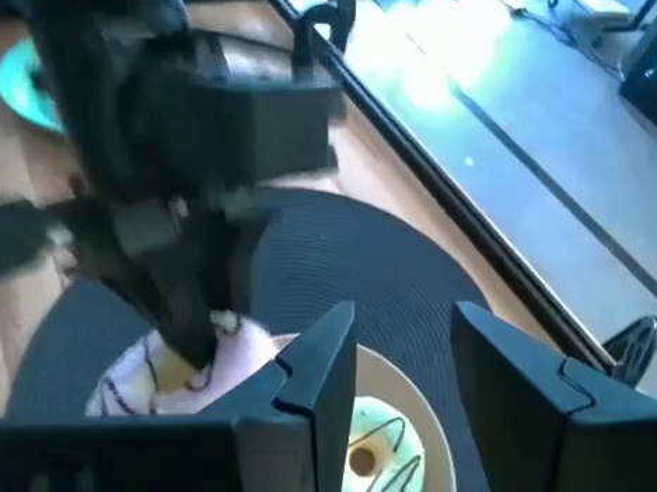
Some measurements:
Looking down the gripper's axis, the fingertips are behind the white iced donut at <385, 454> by 133 millimeters.
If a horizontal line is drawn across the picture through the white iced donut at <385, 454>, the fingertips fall above it.
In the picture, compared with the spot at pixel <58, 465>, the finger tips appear higher.
